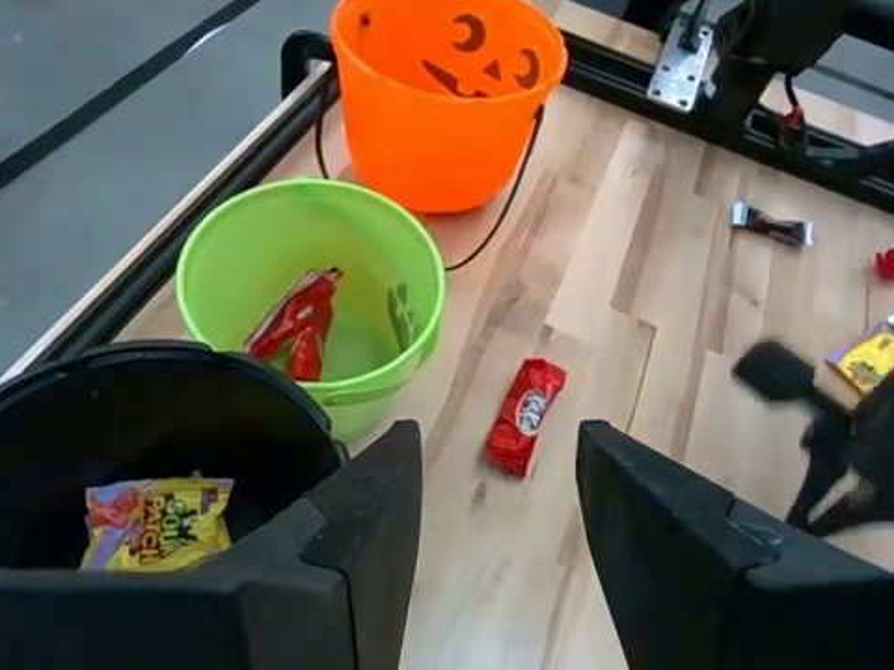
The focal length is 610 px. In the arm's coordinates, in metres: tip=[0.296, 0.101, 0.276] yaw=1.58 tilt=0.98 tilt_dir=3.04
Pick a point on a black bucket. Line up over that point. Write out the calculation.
Black bucket: at (51, 449)
Spot straight below the gripper: (391, 664)
Gap right in the image ≈ -0.173 m
Gap up in the image ≈ 0.077 m
Image right, in the arm's axes = (cos(yaw), sin(yaw)) = (cos(1.58), sin(1.58)) = (-0.009, 1.000)
Image up, in the arm's axes = (-sin(yaw), cos(yaw)) = (-1.000, -0.009)
Move = gap right * image right + gap up * image up = -0.173 * (-0.009, 1.000) + 0.077 * (-1.000, -0.009) = (-0.075, -0.174) m
Goal = tip + move = (0.296, 0.101) + (-0.075, -0.174) = (0.221, -0.073) m
Length of the move = sqrt((-0.075)^2 + (-0.174)^2) = 0.189 m
Lined up already (within 0.02 m)? 0.189 >= 0.02, so no
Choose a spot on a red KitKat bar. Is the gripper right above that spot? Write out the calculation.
Red KitKat bar: at (526, 412)
Spot straight below the gripper: (391, 664)
Gap right in the image ≈ 0.084 m
Gap up in the image ≈ 0.155 m
Image right, in the arm's axes = (cos(yaw), sin(yaw)) = (cos(1.58), sin(1.58)) = (-0.009, 1.000)
Image up, in the arm's axes = (-sin(yaw), cos(yaw)) = (-1.000, -0.009)
Move = gap right * image right + gap up * image up = 0.084 * (-0.009, 1.000) + 0.155 * (-1.000, -0.009) = (-0.156, 0.083) m
Goal = tip + move = (0.296, 0.101) + (-0.156, 0.083) = (0.140, 0.184) m
Length of the move = sqrt((-0.156)^2 + 0.083^2) = 0.177 m
Lined up (within 0.02 m)? 0.177 >= 0.02, so no
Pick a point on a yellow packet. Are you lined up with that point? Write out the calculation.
Yellow packet: at (151, 516)
Spot straight below the gripper: (391, 664)
Gap right in the image ≈ -0.136 m
Gap up in the image ≈ 0.063 m
Image right, in the arm's axes = (cos(yaw), sin(yaw)) = (cos(1.58), sin(1.58)) = (-0.009, 1.000)
Image up, in the arm's axes = (-sin(yaw), cos(yaw)) = (-1.000, -0.009)
Move = gap right * image right + gap up * image up = -0.136 * (-0.009, 1.000) + 0.063 * (-1.000, -0.009) = (-0.062, -0.137) m
Goal = tip + move = (0.296, 0.101) + (-0.062, -0.137) = (0.234, -0.036) m
Length of the move = sqrt((-0.062)^2 + (-0.137)^2) = 0.150 m
Lined up (within 0.02 m)? 0.150 >= 0.02, so no
